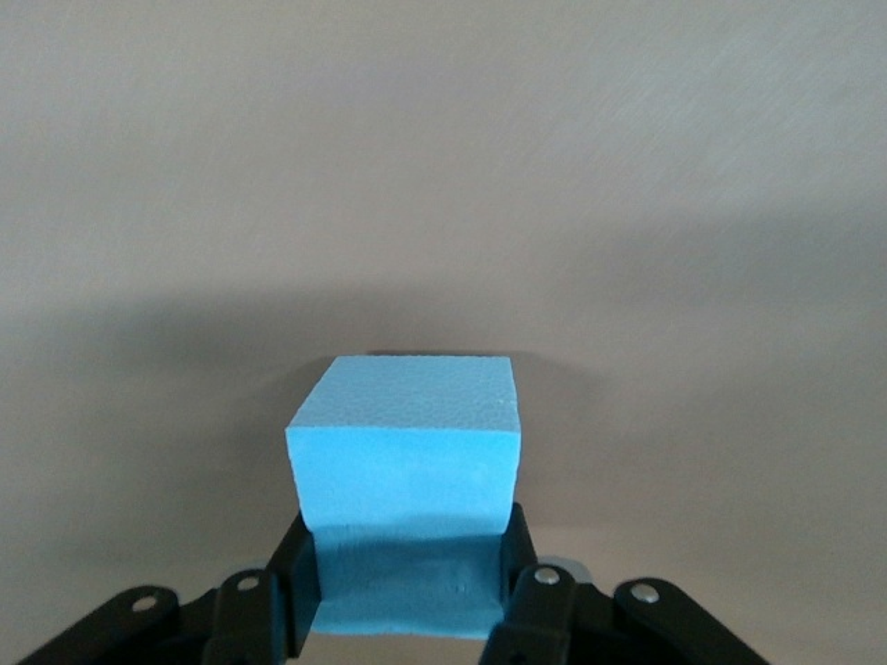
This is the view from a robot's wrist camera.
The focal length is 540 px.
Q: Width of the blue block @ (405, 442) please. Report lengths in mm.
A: 51
